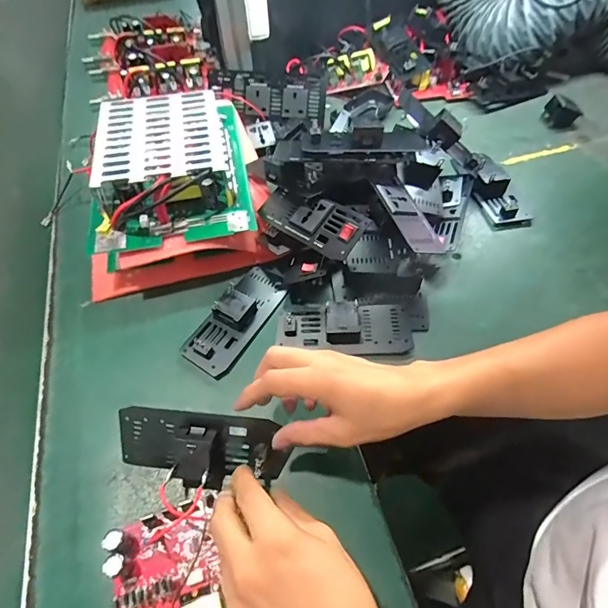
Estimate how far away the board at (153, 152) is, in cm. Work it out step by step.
Edges: (89, 172), (247, 172)
Real size ≈ 18.8 cm
Size in pixels = 247 − 89 = 158 px
Focal length ≈ 400 px
Distance from the camera = focal length × real size ÷ size in pixels = 400 × 18.8 ÷ 158 = 47.6 cm
